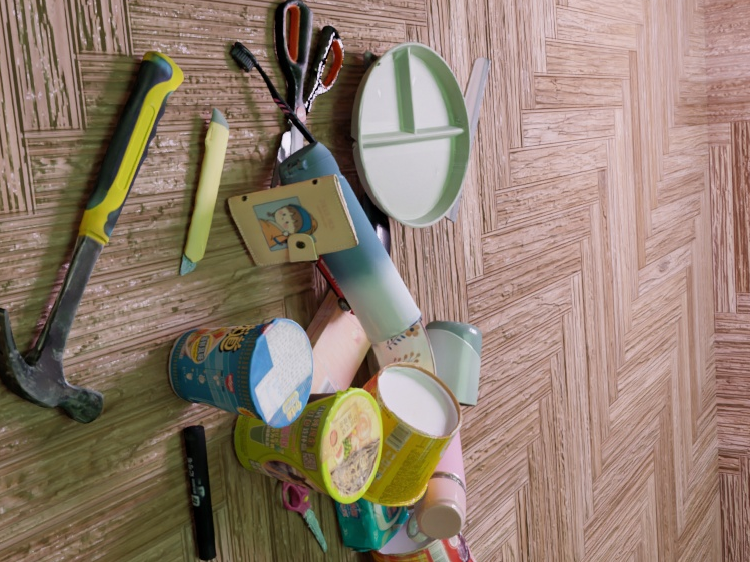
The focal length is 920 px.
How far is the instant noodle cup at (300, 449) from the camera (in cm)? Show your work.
Edge pixels: (234, 445), (382, 445)
Real span parallel to the image plane ≈ 15.0 cm
Span in pixels = 382 − 234 = 148 px
Distance = focal length × real span / span in pixels = 920 × 15.0 / 148 = 93.2 cm
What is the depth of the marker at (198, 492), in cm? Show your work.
Edge pixels: (192, 425), (208, 560)
Real span parallel to the image plane ≈ 13.0 cm
Span in pixels = √((208 − 192)² + (560 − 425)²) = 136 px
Distance = focal length × real span / span in pixels = 920 × 13.0 / 136 = 87.9 cm
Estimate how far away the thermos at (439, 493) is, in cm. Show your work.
Edge pixels: (456, 433), (455, 535)
Real span parallel to the image plane ≈ 12.8 cm
Span in pixels = √((456 − 455)² + (535 − 433)²) = 102 px
Distance = focal length × real span / span in pixels = 920 × 12.8 / 102 = 115.5 cm
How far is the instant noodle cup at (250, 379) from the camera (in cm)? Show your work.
Edge pixels: (168, 372), (314, 372)
Real span parallel to the image plane ≈ 13.6 cm
Span in pixels = 314 − 168 = 146 px
Distance = focal length × real span / span in pixels = 920 × 13.6 / 146 = 85.7 cm
